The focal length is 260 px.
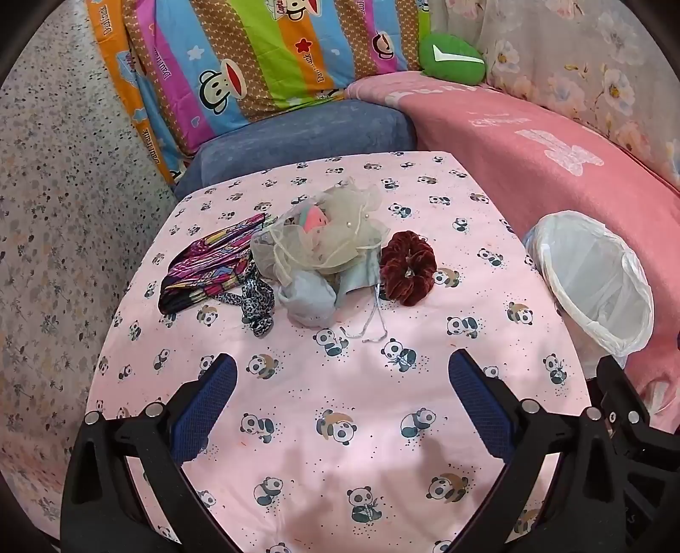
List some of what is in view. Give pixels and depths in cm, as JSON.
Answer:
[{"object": "table", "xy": [340, 447], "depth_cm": 19.4}, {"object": "dark red scrunchie", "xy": [408, 268], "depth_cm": 29.0}]

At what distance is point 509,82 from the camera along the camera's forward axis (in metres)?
0.794

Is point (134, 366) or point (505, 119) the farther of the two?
point (505, 119)

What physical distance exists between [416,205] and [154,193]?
82.0cm

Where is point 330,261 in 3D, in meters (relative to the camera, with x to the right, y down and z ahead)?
(-0.010, -0.013, 0.231)

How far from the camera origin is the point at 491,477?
0.148 m

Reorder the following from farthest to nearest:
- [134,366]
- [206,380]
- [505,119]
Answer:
[505,119] → [134,366] → [206,380]

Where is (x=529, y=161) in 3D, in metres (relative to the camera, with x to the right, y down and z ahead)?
(0.413, -0.253, 0.423)

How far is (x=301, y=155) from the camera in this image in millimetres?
710

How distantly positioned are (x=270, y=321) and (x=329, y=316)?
7.1 centimetres

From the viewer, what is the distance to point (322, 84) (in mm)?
906

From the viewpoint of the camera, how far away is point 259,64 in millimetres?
719

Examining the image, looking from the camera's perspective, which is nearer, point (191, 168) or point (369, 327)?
point (369, 327)

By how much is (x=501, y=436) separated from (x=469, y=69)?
147.4cm

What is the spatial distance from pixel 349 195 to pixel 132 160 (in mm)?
773

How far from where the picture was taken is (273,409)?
0.731ft

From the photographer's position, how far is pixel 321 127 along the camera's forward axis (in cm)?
75.2

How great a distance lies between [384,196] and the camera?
1.367 ft
